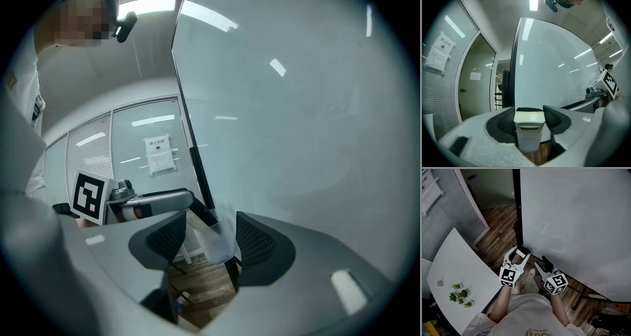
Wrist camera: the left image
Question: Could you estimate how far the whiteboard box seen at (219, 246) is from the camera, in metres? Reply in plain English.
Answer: It's 0.154m away.

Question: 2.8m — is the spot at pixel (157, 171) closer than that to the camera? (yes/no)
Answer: yes

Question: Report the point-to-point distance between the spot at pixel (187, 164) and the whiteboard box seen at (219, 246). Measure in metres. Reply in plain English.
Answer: I'd say 1.157m.

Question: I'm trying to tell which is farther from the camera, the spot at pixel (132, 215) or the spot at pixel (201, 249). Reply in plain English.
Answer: Looks like the spot at pixel (201, 249).

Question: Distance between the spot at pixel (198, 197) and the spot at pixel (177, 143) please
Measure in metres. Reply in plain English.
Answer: Approximately 0.755m.

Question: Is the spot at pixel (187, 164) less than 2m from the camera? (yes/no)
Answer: yes

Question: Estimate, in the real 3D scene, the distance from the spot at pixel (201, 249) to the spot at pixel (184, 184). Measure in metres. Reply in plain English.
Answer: It comes to 0.963m.

